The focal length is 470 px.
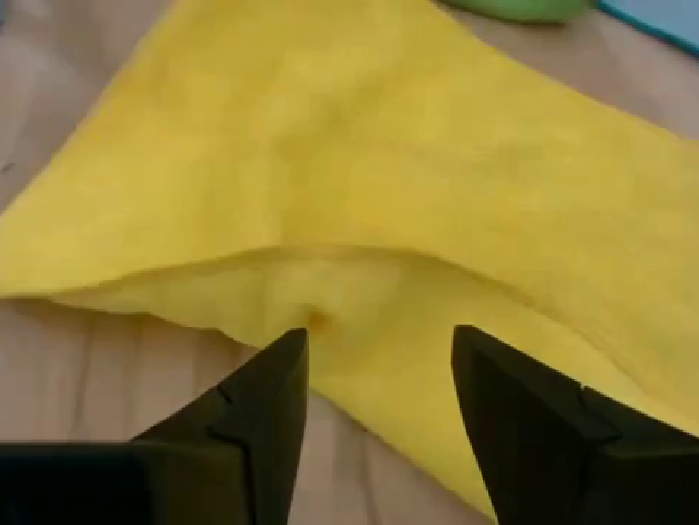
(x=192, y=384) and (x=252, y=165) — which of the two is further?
(x=252, y=165)

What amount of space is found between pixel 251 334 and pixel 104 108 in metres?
0.178

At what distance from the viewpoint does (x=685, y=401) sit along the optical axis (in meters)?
0.187

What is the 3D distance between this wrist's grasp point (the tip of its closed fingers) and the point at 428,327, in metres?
0.103

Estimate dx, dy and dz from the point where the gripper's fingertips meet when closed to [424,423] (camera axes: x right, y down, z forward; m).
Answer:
(0.022, 0.045, 0.078)

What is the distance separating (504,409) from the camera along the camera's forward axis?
82 mm

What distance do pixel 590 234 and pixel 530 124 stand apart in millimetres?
75

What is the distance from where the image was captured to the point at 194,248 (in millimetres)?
227

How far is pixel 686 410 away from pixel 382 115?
0.199 meters

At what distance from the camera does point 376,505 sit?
0.174 m

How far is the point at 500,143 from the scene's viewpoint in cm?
26.0

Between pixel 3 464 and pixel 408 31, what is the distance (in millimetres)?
309

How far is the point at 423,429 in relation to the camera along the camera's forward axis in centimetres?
18.7

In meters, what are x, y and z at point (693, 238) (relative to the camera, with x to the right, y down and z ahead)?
(0.161, -0.011, 0.224)

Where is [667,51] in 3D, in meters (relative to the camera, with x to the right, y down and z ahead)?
(0.192, -0.127, 0.289)

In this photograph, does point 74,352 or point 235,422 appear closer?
point 235,422

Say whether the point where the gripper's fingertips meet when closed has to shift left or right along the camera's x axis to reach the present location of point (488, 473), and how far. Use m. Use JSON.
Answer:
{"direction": "right", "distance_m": 0.019}

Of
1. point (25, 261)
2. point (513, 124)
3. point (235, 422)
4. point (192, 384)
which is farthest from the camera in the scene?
point (513, 124)

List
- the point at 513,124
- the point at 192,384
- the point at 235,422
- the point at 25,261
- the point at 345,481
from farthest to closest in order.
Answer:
the point at 513,124, the point at 25,261, the point at 192,384, the point at 345,481, the point at 235,422

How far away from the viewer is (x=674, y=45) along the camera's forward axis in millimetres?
291

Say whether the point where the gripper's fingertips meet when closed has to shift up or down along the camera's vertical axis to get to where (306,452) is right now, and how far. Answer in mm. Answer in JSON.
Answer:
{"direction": "down", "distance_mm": 56}

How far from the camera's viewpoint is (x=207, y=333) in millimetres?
213

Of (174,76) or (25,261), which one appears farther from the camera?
(174,76)

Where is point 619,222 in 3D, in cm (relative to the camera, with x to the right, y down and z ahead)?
(13.0, -1.9, 23.0)

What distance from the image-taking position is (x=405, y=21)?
29.5 centimetres

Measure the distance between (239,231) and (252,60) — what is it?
12.3 cm

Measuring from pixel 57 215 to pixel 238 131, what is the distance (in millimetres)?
105
